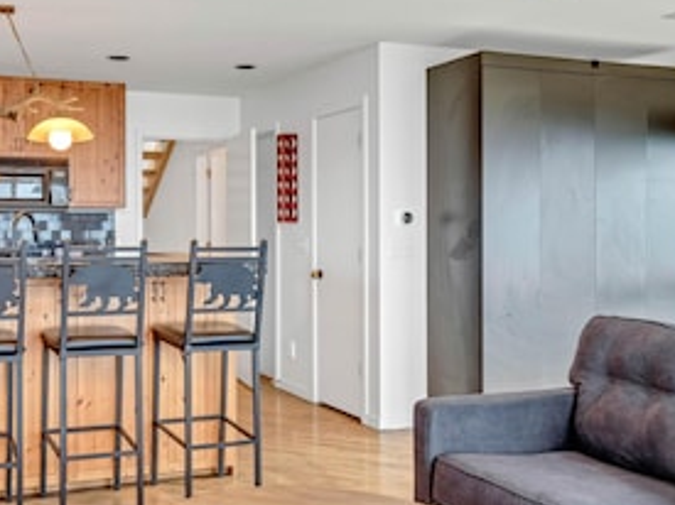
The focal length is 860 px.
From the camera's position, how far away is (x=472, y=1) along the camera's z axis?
15.4 feet

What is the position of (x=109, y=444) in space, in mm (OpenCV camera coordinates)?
(-1086, 919, 3914)

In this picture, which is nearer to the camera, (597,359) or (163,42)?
(597,359)

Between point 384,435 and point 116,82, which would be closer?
point 384,435

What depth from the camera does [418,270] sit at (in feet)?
18.6

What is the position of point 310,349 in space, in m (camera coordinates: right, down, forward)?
(-0.21, 0.73, 6.39)

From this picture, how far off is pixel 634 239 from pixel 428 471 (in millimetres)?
3490

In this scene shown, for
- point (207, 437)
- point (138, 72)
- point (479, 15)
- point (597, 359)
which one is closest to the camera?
point (597, 359)

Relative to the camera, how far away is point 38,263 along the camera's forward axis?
136 inches

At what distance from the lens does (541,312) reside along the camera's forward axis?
5.53m

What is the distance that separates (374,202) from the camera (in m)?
5.57

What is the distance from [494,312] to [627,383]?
7.60 feet

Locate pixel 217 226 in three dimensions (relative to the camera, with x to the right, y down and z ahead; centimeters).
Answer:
(-112, -24, 787)

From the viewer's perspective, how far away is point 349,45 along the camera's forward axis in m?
5.60

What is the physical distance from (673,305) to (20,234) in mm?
4626

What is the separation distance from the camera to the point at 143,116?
694 cm

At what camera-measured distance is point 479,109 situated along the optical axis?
5356 mm

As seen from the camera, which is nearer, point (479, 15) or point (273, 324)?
point (479, 15)

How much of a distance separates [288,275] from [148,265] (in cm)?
316

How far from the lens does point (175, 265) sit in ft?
12.2

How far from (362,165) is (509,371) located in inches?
62.5

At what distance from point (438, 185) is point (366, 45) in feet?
3.23

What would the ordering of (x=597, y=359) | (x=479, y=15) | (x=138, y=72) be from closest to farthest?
(x=597, y=359) < (x=479, y=15) < (x=138, y=72)
